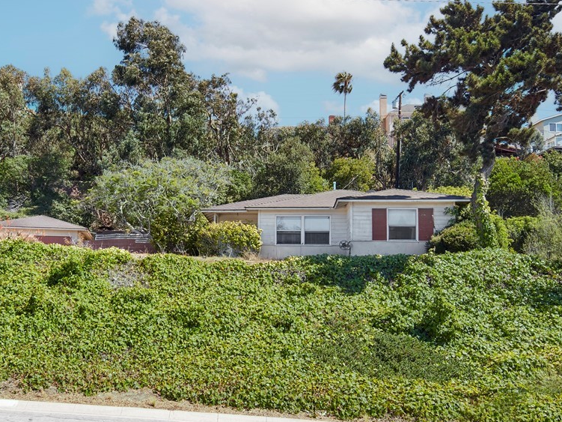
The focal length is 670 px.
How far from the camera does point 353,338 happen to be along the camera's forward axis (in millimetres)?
17162

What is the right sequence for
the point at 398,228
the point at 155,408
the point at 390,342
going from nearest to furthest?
the point at 155,408
the point at 390,342
the point at 398,228

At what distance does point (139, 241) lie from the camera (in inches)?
1290

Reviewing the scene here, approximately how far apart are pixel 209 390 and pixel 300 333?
387 cm

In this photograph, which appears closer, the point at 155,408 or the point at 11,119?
the point at 155,408

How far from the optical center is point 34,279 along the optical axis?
19.8 metres

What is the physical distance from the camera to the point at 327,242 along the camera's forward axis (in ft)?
91.9

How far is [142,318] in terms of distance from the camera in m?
17.5

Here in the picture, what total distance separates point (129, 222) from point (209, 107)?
79.1 feet

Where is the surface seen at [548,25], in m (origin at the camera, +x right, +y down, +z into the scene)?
(10.81, -7.52, 27.47)

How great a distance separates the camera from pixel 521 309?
19473mm

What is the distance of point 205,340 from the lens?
16814 millimetres

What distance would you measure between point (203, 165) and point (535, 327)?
24250 millimetres

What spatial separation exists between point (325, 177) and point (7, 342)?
37.8m

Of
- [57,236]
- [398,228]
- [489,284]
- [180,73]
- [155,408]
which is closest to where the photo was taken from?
[155,408]

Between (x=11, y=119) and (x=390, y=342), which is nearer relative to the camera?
(x=390, y=342)

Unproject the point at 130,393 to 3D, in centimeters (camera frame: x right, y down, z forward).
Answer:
(-323, 390, 1433)

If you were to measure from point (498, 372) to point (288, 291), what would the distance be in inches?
254

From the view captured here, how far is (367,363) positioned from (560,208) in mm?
13571

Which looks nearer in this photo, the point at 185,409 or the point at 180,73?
the point at 185,409

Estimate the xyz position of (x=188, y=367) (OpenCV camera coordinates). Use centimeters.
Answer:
(-208, 351, 1504)

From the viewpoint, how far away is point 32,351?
15637 mm

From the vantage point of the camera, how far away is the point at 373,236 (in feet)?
87.0
